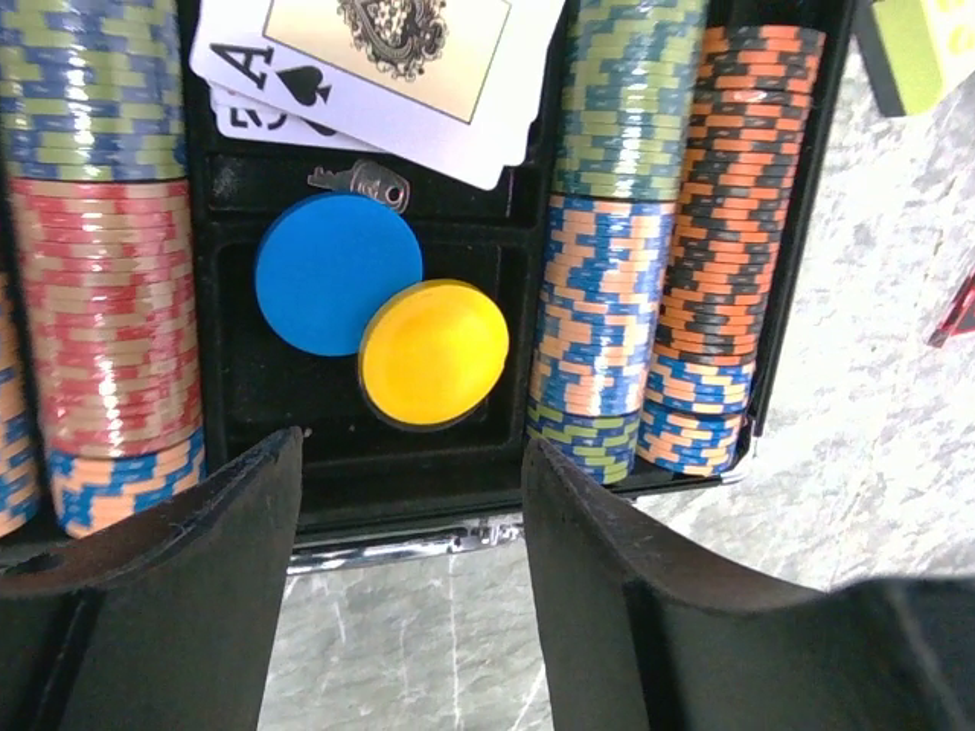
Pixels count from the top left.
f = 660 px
Say whether the arm needs to shift left or right to align with the blue disc at (337,274). left
Distance from the jaw tips to the blue disc at (337,274) along the approach axis (m)? Number only. 0.062
